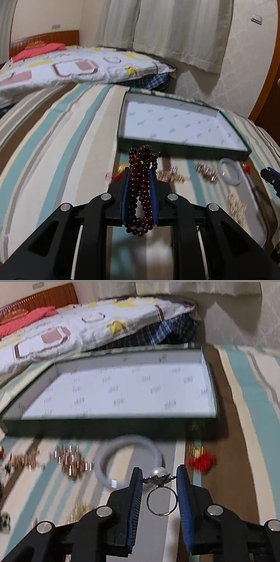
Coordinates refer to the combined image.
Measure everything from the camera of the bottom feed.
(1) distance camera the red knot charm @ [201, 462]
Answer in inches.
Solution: 7.2 in
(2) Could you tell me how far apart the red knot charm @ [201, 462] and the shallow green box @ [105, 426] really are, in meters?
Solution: 0.114 m
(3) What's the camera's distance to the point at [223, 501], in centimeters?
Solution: 15.2 cm
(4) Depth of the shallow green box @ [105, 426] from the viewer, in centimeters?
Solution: 22.7 cm
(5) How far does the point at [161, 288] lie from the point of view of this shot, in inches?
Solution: 36.7 in
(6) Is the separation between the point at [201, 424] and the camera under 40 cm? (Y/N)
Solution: Y
